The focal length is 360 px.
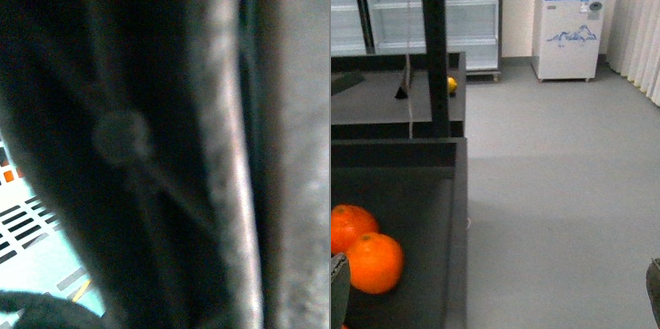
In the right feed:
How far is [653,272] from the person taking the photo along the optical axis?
0.099m

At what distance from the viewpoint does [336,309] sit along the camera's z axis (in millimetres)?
85

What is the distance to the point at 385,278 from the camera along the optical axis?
1.666ft

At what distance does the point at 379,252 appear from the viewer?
514 mm

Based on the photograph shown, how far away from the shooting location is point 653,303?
0.322 feet
